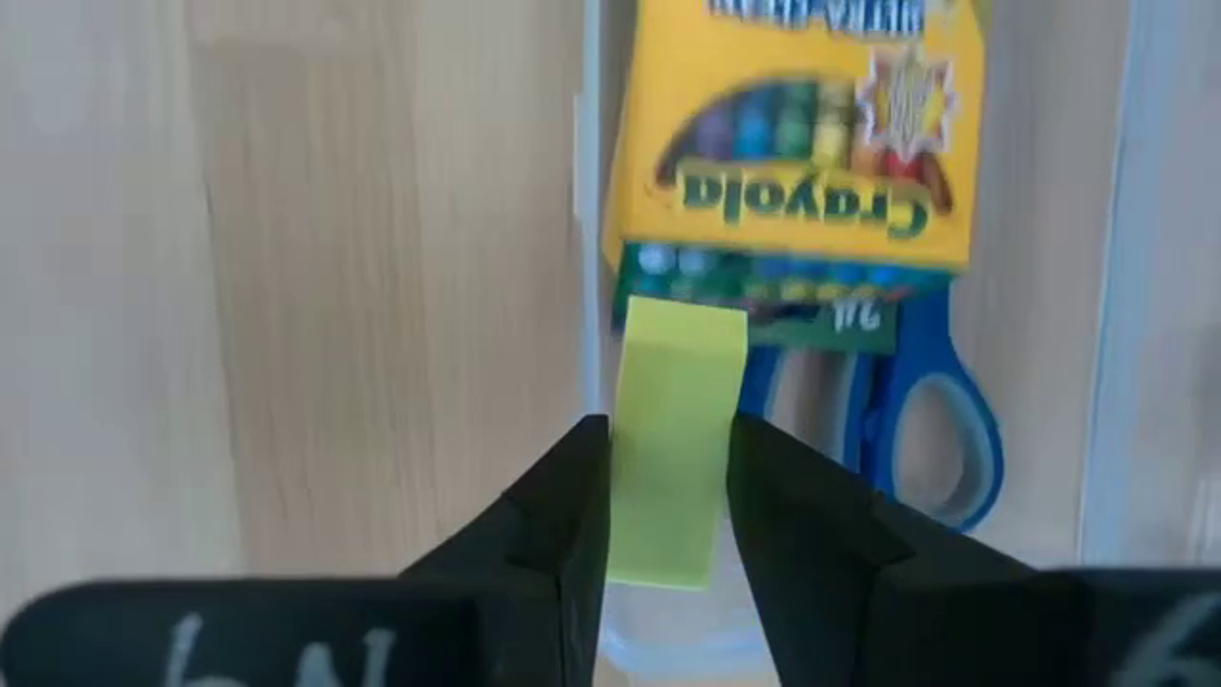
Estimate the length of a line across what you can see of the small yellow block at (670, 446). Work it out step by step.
Actual size ≈ 5.2 cm
Edges: (652, 586), (690, 304)
Size in pixels = √((690 − 652)² + (586 − 304)²) = 285 px
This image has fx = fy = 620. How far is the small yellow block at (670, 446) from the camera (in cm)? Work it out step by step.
Distance from the camera = focal length × actual size ÷ size in pixels = 620 × 5.2 ÷ 285 = 11.3 cm
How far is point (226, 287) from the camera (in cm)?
14.8
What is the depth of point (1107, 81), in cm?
17.2
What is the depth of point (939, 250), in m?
0.136
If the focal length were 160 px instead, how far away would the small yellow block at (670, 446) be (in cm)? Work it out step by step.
Distance from the camera = focal length × actual size ÷ size in pixels = 160 × 5.2 ÷ 285 = 2.9 cm
